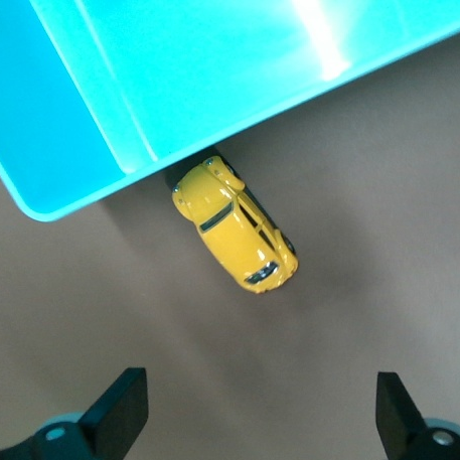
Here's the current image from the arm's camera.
The longest side of the car is approximately 10 cm.
The z-distance from the camera to the car is 26 cm.
